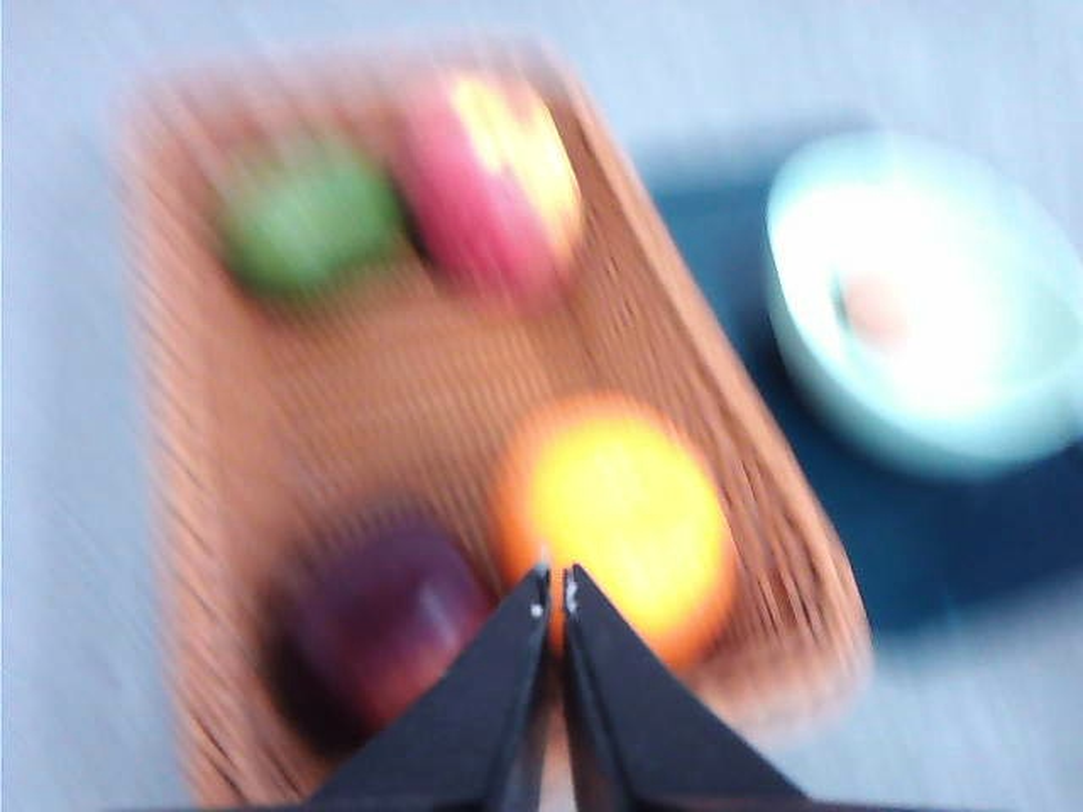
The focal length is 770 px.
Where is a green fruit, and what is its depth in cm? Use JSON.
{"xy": [310, 212], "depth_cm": 31.0}
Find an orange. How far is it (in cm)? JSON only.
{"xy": [603, 489], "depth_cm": 24.8}
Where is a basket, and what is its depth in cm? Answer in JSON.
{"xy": [288, 415], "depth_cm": 31.3}
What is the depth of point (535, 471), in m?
0.26
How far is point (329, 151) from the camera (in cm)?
35.5
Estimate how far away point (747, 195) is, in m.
0.46
